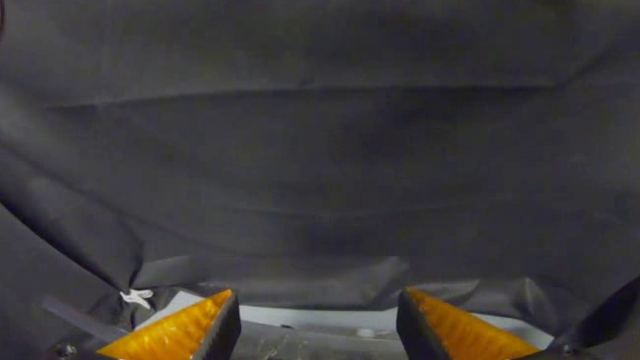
The black cloth wall located at (315, 140) and the spot at pixel (268, 117) are 7.3 centimeters apart.
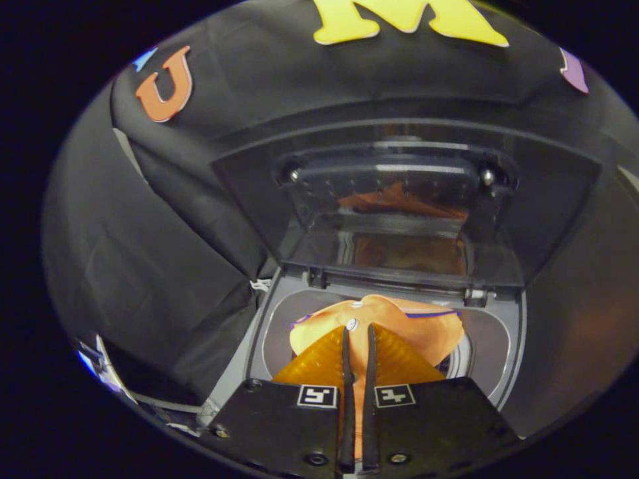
The washing machine located at (515, 332) and the raised lid located at (395, 199) are 24.8 centimeters apart.
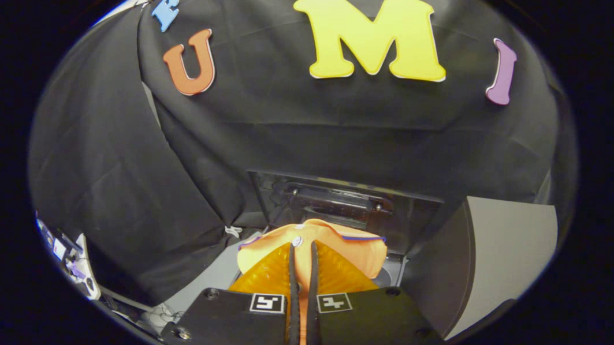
The spot at pixel (337, 152) and the spot at pixel (304, 192) are 35.5 centimeters apart.
